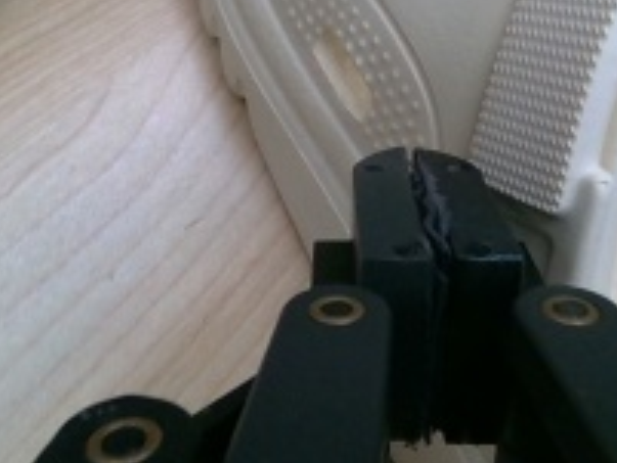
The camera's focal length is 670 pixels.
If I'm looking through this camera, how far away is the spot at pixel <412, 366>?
Approximately 8.2 cm.
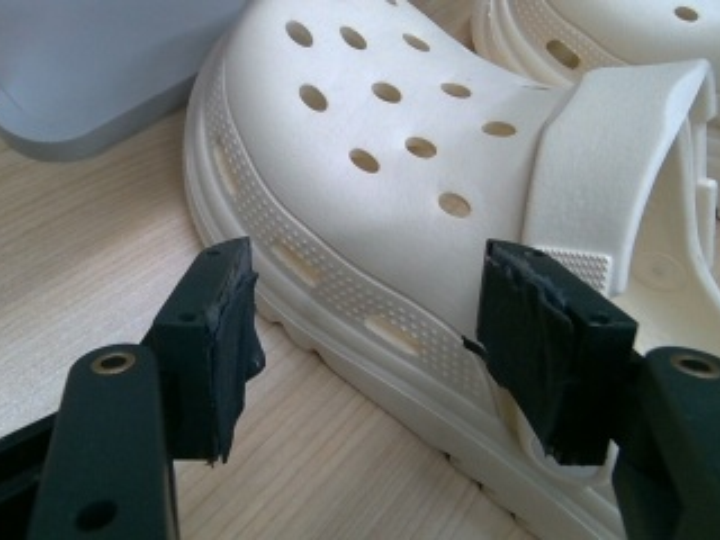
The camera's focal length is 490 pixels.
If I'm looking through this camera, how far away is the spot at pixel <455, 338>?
Approximately 13.2 cm.
